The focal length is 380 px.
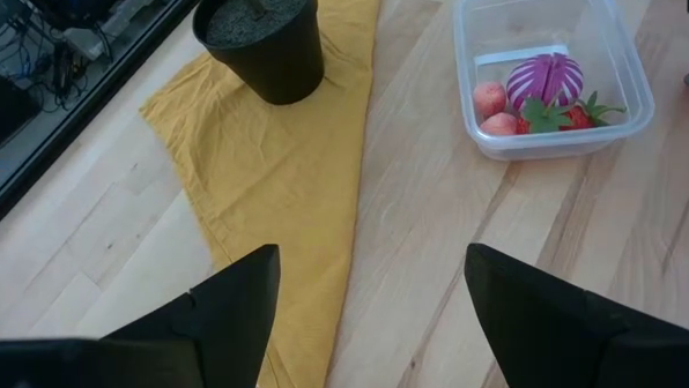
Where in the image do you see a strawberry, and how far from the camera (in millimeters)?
(561,118), 276 millimeters

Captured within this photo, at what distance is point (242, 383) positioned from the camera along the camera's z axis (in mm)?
78

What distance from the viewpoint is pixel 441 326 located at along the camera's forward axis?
265 millimetres

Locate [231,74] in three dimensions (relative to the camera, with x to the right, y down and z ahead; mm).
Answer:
(-134, -142, 444)

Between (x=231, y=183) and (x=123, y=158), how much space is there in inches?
6.36

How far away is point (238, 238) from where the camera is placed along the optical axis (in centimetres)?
33.8

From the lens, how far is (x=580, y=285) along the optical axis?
0.255m

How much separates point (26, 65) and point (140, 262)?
2544 millimetres

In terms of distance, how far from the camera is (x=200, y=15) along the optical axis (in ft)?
1.178

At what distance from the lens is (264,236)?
333 millimetres

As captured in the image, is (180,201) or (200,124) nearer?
(180,201)

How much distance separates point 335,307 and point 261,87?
0.228 meters

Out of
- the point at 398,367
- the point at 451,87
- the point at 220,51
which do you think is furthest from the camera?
the point at 451,87

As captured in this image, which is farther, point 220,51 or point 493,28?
point 493,28

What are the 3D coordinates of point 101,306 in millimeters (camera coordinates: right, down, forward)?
(-228, 106, 345)

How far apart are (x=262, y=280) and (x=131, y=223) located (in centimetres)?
35.8

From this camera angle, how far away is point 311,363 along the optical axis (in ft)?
0.862

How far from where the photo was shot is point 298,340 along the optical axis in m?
0.272
